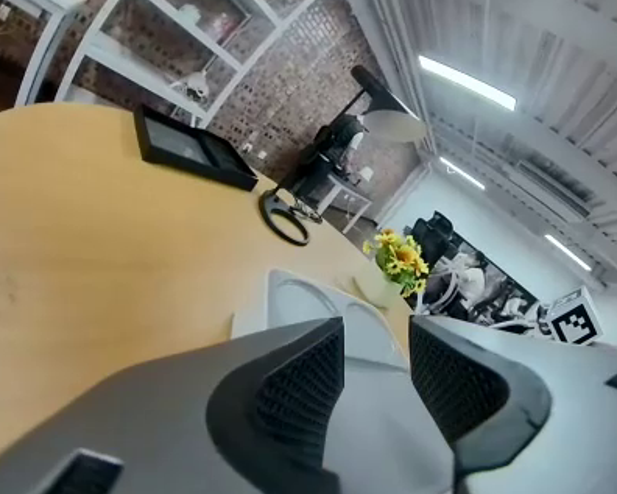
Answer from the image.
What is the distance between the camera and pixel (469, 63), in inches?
70.4 inches.

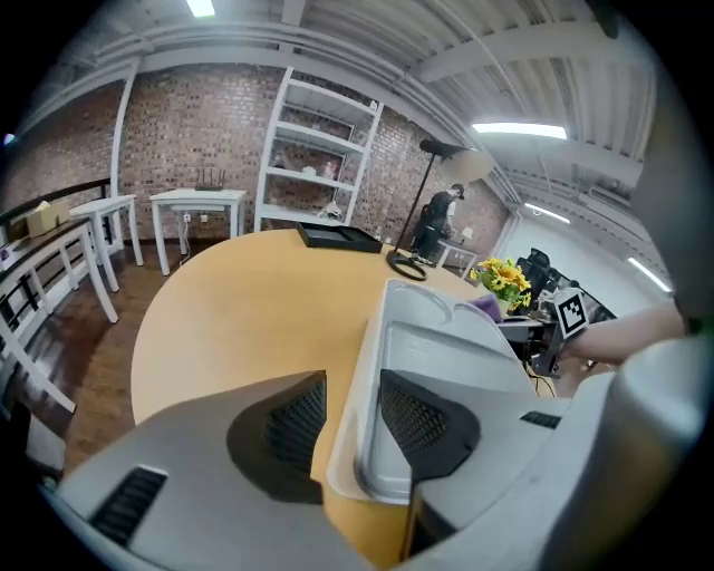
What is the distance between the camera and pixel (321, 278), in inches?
15.1 inches.

